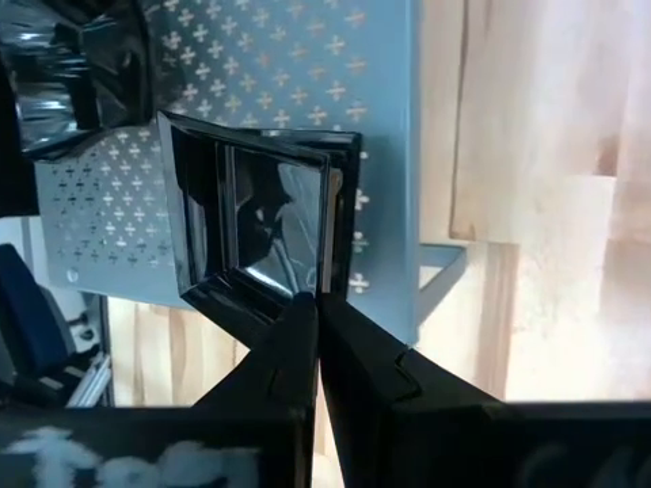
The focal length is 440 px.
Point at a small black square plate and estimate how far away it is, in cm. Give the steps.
Pixel: (261, 183)
Opposite edges: (241, 340), (260, 130)
Apparent size = √((260 - 241)² + (340 - 130)²) = 211 px
Actual size ≈ 6.6 cm
Depth = focal length × actual size / apparent size = 440 × 6.6 / 211 = 13.8 cm
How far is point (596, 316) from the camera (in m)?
0.258
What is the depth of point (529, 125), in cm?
26.2
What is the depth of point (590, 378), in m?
0.264
